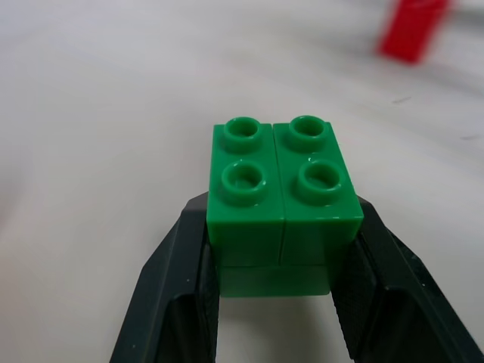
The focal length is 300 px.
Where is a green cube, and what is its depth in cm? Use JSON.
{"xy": [282, 195], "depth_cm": 6.9}
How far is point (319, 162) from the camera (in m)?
0.071
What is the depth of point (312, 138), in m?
0.077
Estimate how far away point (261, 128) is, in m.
0.080
